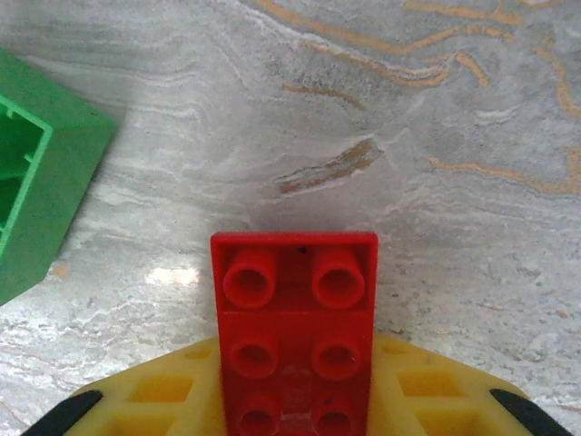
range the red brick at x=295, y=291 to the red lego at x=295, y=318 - 0.6cm.
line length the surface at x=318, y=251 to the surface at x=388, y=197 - 2.3cm.
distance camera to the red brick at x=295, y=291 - 7.4cm.
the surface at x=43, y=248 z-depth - 8.2cm.
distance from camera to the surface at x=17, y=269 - 7.7cm.
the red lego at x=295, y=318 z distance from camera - 7.1cm.
